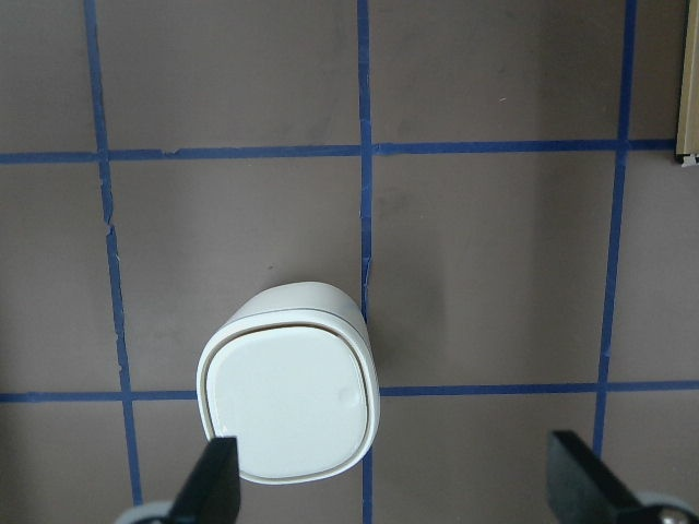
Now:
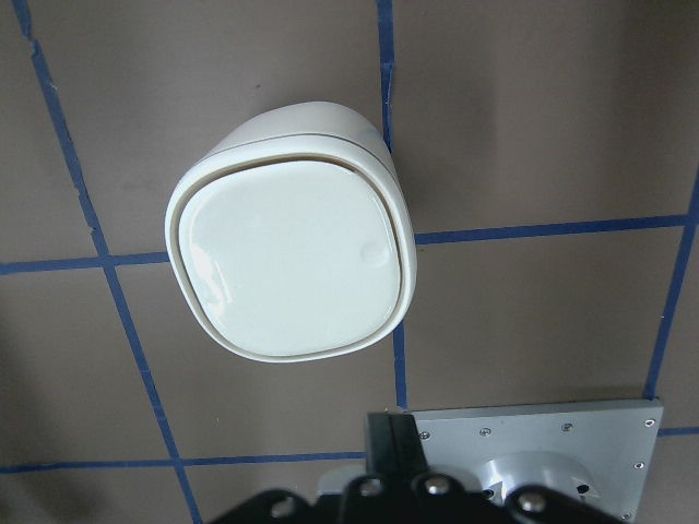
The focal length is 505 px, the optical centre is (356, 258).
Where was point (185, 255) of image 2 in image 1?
[209, 394]
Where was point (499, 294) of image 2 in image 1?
[453, 443]
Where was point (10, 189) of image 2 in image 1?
[62, 331]
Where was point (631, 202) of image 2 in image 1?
[553, 370]
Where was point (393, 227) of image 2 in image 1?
[363, 378]
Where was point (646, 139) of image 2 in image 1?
[558, 322]
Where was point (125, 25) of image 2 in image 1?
[181, 221]
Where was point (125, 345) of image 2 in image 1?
[124, 474]
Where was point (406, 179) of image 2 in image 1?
[378, 342]
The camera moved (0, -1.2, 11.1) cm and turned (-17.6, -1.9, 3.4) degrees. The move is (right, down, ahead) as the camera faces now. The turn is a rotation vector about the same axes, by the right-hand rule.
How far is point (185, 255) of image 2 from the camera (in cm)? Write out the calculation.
Match in image 1: (209, 394)
Lens distortion: small
Without the rotation = (209, 394) rotated by (17.6, 1.9, -3.4) degrees = (235, 243)
Disparity in x = 235 - 185 = 50 px
Pixels from centre = 235 - 356 = -121 px
Depth = (focal length * move right - pixels from centre * move ahead) / disparity = (505 * 0 - (-121) * 11.1) / 50 = (0 - (-1343.1)) / 50 = 1343.1 / 50 = 26.9 cm
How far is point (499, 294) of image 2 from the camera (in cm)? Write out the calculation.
Match in image 1: (453, 443)
Lens distortion: small
Without the rotation = (453, 443) rotated by (17.6, 1.9, -3.4) degrees = (470, 275)
Disparity in x = 470 - 499 = -29 px
Pixels from centre = 470 - 356 = 114 px
Depth = (focal length * move right - pixels from centre * move ahead) / disparity = (505 * 0 - 114 * 11.1) / (-29) = (0 - 1265.4) / (-29) = -1265.4 / (-29) = 43.6 cm
